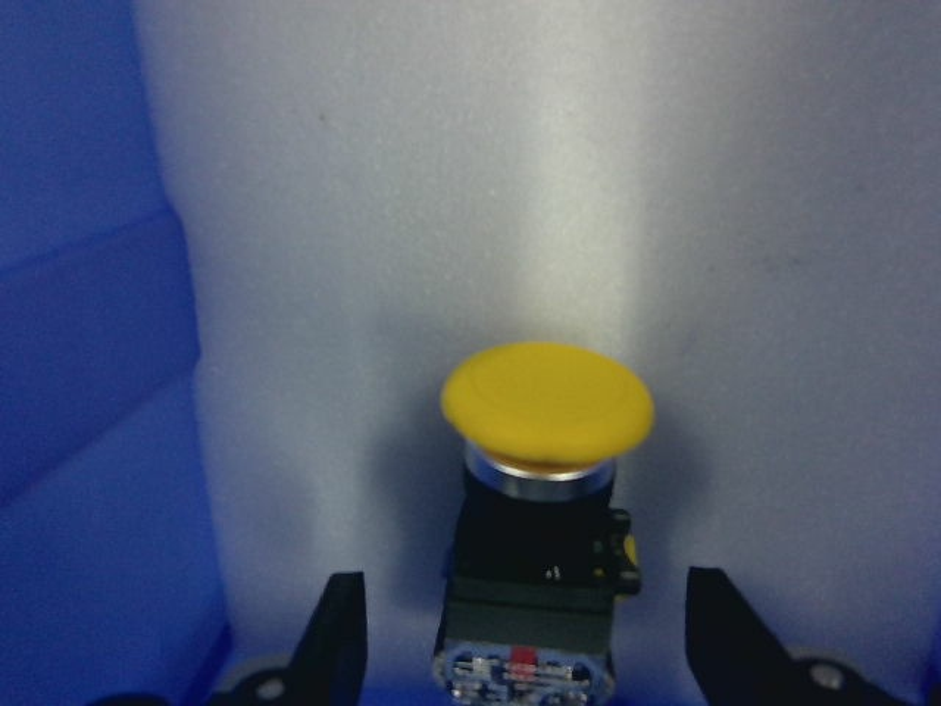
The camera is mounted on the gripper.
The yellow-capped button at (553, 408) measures 3.8 centimeters across.
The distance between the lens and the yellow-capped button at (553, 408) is 12.4 centimeters.
